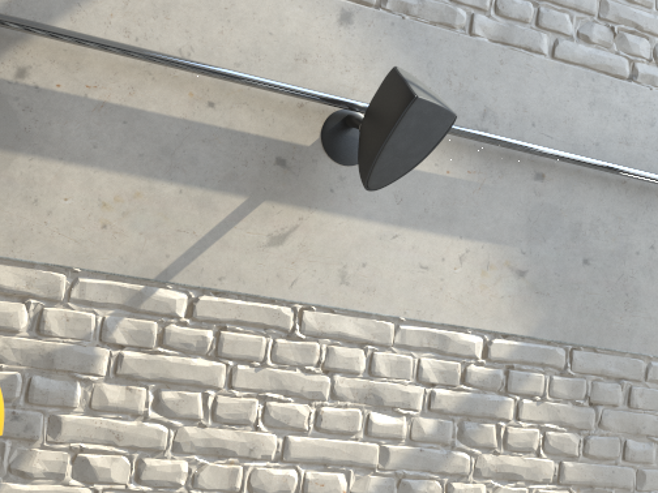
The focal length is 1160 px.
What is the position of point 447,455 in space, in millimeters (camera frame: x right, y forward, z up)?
(308, 2997, -545)

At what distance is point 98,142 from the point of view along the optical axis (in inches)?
106

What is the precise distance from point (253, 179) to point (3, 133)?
57cm

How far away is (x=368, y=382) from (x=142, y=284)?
616 mm

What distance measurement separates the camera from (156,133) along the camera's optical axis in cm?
275

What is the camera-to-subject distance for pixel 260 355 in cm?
282

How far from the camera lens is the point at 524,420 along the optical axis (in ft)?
10.1

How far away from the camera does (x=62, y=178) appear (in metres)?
2.66

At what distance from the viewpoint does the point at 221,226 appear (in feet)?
9.18

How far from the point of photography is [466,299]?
304 cm

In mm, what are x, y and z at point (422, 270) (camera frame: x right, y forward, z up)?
(243, 2996, -63)

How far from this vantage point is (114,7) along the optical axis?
8.95ft

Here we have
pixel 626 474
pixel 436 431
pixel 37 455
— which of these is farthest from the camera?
pixel 626 474

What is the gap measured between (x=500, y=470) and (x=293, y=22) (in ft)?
4.22

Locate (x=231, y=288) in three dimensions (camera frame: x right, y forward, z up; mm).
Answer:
(-228, 2801, -101)

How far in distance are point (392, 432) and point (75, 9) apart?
4.17 ft

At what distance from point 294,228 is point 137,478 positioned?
2.26 feet

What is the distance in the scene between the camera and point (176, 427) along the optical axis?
2740 mm

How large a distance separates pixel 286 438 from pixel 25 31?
1.11m

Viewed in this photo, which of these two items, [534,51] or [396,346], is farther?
[534,51]

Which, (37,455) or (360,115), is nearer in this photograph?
(37,455)

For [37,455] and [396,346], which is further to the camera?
[396,346]

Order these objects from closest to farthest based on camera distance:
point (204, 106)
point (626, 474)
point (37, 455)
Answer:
point (37, 455), point (204, 106), point (626, 474)
